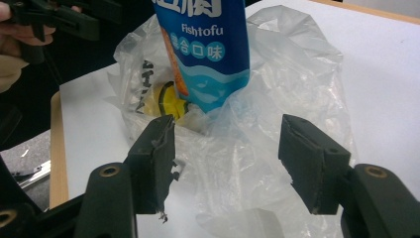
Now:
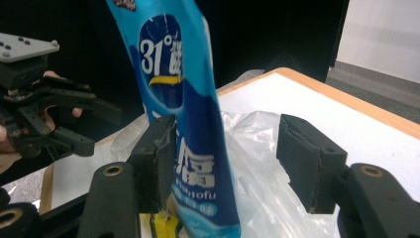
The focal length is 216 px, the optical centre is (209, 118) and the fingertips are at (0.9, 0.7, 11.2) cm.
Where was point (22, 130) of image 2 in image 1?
[25, 3]
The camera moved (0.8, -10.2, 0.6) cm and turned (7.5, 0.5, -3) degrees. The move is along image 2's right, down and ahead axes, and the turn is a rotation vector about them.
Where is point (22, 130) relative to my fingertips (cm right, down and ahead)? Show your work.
Same point in image 1: (25, 3)
Lens distortion: small
Corrected for the turn = (25, 3) rotated by (-7.5, -0.5, 3) degrees = (38, 28)
Shift in y = 28 - 130 = -102 px
Pixels from centre = 28 - 118 = -90 px
Depth = (focal length · move down - pixels from centre · move ahead) / shift = (216 · (-10.2) - (-90) · 0.6) / (-102) = (-2203.2 - (-54)) / (-102) = -2149.2 / (-102) = 21.1 cm
Right of the camera ≈ -18.5 cm
Down from the camera ≈ 1.1 cm
Offset = (right, down, depth) - fingertips = (-18.5, 1.1, 21.1) - (0.9, 0.7, 11.2) = (-19.4, 0.4, 9.9) cm
If I closed now, would that point be between the fingertips? no
